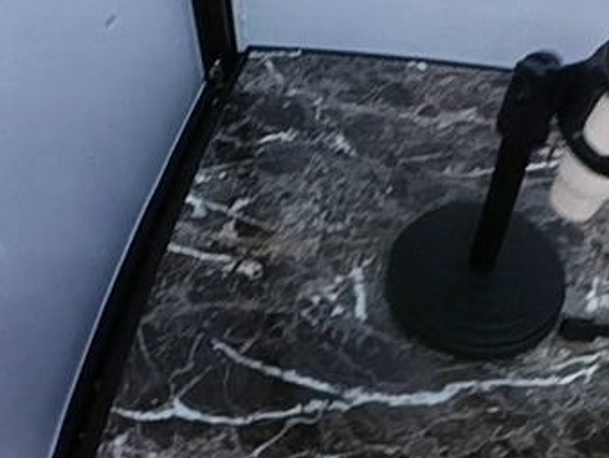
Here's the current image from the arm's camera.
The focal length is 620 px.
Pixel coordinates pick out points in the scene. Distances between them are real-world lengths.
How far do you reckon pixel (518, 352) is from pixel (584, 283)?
7.5 cm.
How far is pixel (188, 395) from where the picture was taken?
34.0 cm.
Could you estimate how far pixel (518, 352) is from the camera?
33.7 cm.
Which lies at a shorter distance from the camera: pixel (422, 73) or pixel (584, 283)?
Pixel (584, 283).
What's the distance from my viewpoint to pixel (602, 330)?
32.7 cm.
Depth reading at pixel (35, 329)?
34.3 cm.
